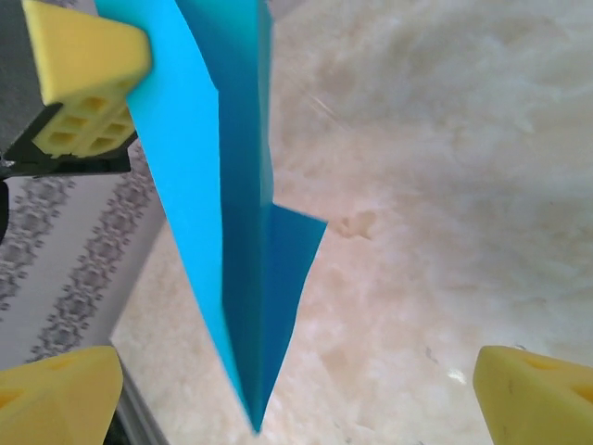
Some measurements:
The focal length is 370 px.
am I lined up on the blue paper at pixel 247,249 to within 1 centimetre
no

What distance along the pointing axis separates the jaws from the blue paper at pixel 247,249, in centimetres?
3.4 centimetres

